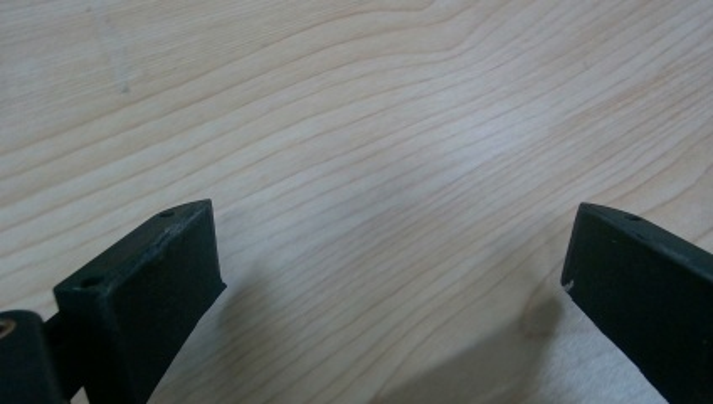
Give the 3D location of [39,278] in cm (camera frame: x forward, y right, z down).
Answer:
(11.0, -9.6, 2.3)

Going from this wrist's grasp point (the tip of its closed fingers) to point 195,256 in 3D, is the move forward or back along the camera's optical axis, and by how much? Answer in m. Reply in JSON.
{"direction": "back", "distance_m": 0.035}

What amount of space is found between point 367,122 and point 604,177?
3.18 inches

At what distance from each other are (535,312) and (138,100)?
6.07 inches

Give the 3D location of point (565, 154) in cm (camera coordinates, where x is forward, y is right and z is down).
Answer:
(12.3, 7.1, -1.6)

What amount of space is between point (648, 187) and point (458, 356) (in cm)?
8.3

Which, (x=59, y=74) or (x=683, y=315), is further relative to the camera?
(x=59, y=74)

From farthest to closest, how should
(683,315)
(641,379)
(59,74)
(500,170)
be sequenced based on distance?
(59,74)
(500,170)
(641,379)
(683,315)

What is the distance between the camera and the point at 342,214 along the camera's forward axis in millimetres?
116

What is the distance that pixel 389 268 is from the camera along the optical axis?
0.11m

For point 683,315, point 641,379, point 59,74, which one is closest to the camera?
point 683,315

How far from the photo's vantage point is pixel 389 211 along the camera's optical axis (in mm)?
116

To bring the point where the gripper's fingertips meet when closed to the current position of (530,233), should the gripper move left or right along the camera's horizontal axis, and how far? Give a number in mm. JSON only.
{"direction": "right", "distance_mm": 44}

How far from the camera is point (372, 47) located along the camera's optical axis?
14.5 centimetres

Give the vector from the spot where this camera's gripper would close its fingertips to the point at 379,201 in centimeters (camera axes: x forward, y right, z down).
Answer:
(0.4, -0.2, -0.8)

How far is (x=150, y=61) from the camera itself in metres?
0.15

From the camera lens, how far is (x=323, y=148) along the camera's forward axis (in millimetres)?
126

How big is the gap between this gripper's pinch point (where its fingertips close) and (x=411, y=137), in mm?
34

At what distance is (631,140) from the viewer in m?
0.12

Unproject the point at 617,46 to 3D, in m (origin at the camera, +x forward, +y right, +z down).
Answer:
(0.142, 0.103, -0.061)

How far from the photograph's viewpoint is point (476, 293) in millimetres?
104

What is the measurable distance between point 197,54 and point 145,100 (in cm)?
2.8

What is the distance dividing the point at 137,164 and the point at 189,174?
2.0 cm

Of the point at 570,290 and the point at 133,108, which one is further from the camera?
the point at 133,108

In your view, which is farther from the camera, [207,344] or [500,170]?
[500,170]

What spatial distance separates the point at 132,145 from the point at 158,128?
11 millimetres

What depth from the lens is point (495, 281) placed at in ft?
0.35
